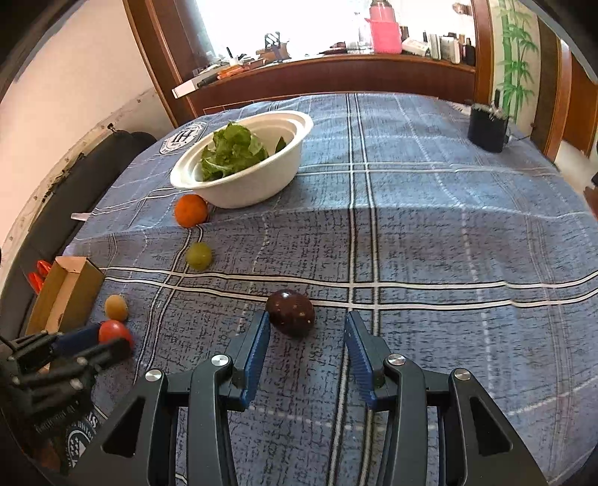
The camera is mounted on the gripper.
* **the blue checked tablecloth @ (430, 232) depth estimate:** 150 mm
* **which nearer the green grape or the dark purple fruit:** The dark purple fruit
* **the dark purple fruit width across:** 29 mm
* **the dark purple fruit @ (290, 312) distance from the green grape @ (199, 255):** 96 mm
